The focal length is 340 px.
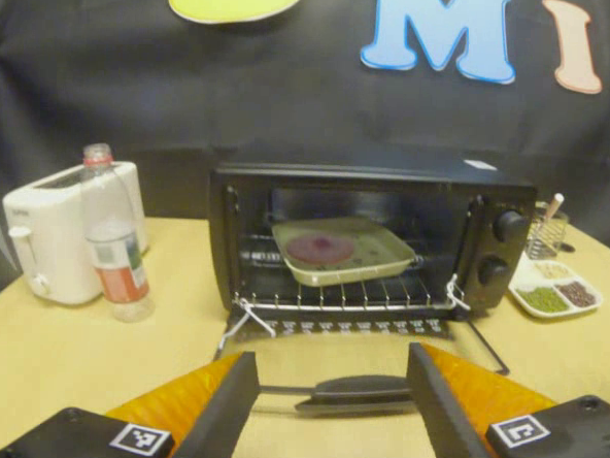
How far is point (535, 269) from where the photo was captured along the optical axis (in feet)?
1.431

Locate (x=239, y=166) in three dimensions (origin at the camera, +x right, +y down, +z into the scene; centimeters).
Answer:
(-6.4, -6.7, 30.8)

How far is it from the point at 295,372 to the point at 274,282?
0.456ft

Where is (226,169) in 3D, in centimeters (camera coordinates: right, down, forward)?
(-7.5, -6.3, 30.2)

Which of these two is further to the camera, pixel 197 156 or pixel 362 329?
pixel 197 156

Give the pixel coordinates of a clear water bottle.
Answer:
[114,236]

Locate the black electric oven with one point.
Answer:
(373, 236)

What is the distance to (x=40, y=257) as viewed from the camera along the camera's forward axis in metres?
0.332

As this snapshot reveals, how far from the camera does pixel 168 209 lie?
0.696m

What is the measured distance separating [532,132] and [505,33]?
0.270 metres

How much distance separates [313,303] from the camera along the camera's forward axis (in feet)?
1.230

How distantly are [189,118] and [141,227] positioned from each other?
266 mm

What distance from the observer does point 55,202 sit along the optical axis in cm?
31.9

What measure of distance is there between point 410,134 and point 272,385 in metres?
0.569

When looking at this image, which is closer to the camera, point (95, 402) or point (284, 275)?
point (95, 402)

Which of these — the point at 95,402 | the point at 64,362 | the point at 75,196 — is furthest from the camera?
the point at 75,196

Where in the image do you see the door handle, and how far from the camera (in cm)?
(352,389), 25.8 cm

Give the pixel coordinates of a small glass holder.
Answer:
(545, 234)

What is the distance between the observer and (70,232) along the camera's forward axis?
345 millimetres

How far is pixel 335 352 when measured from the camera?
0.330 m

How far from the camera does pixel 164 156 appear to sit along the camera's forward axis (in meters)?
0.634

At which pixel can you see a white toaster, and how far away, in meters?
(59, 243), 0.334 meters
